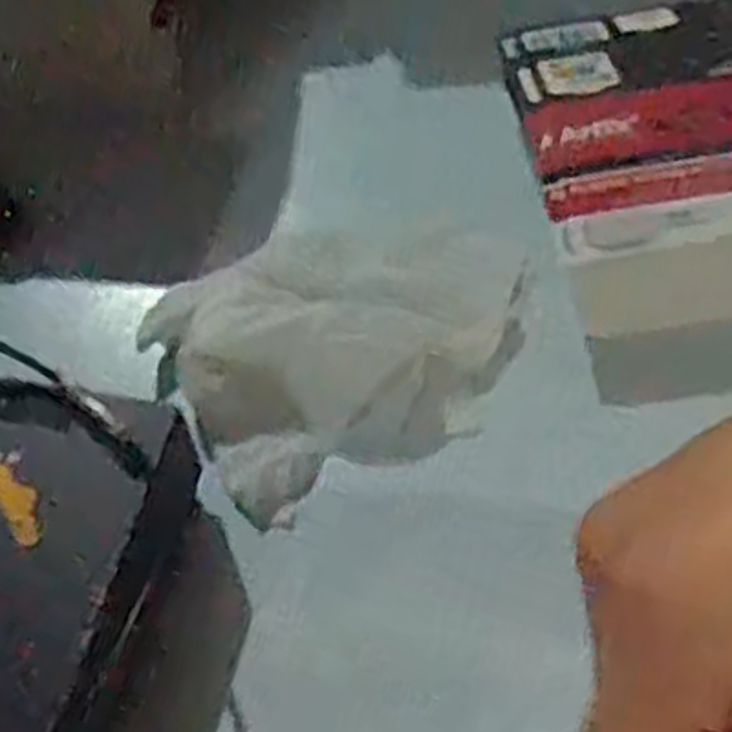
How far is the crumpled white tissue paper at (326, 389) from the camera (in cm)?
41.0
